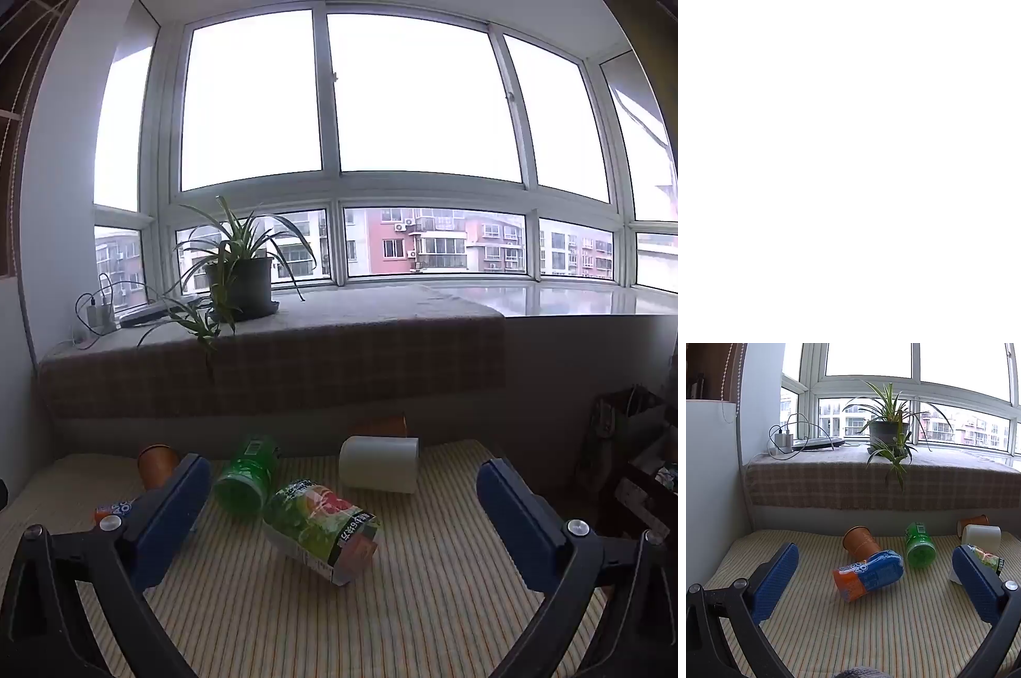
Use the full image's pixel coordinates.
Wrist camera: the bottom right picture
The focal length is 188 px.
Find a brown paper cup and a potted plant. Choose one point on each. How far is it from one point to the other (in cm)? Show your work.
Brown paper cup: pixel (860, 542), depth ≈ 38.3 cm
Potted plant: pixel (888, 430), depth ≈ 57.8 cm
Offset across the image ≈ 31.2 cm
Depth offset = 57.8 − 38.3 = 19.5 cm
Total distance = √(offset across the image² + depth offset²) = √(31.2² + 19.5²) = 36.8 cm
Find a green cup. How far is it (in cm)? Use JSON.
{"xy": [920, 545], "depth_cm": 36.6}
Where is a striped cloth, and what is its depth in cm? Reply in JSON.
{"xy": [903, 628], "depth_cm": 24.0}
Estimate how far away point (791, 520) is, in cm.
53.3
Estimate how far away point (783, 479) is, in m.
0.489
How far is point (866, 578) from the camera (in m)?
0.287
